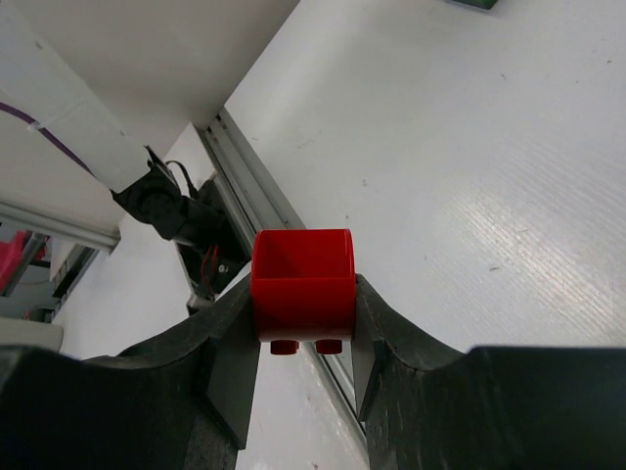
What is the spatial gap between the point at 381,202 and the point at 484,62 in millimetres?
163

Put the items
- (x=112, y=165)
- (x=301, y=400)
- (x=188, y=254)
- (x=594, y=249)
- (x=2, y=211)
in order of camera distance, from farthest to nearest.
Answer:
1. (x=2, y=211)
2. (x=188, y=254)
3. (x=112, y=165)
4. (x=301, y=400)
5. (x=594, y=249)

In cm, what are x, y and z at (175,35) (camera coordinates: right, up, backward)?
(-24.5, 32.9, -63.8)

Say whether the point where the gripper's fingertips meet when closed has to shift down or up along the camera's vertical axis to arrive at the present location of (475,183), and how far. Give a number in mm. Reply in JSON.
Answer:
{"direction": "up", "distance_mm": 60}

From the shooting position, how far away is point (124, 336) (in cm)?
63.5

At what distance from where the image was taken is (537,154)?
0.981ft

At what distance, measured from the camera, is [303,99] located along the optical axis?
1.750 feet

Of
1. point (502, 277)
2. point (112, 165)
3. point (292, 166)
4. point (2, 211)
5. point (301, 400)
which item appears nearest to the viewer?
point (502, 277)

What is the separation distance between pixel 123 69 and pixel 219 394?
2.316 feet

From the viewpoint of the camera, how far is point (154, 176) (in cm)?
43.7

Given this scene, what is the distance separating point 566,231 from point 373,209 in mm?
172

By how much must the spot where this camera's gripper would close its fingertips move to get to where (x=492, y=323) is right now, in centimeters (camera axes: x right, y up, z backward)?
(13.1, -4.8, -13.0)

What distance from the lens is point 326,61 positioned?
20.86 inches

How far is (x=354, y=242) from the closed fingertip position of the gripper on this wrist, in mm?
244

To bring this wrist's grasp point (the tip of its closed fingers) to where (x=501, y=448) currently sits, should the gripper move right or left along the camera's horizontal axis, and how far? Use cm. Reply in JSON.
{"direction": "right", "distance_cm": 2.0}

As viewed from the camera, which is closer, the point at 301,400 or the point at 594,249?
the point at 594,249

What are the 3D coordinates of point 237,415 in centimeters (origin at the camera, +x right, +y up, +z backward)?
(-2.2, -4.7, -9.8)

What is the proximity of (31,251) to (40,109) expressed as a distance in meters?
1.126

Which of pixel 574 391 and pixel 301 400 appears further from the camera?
pixel 301 400

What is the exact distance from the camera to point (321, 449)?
33.0cm

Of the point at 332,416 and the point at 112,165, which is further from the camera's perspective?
the point at 112,165

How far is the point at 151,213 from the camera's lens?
45.2 cm

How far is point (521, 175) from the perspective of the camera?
0.301 m

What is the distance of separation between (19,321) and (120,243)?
25.6 centimetres

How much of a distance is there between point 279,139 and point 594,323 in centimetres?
42.2

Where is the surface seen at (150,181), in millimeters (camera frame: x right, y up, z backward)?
(-196, 58, -437)

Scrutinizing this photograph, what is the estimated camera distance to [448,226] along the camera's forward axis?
1.075 feet
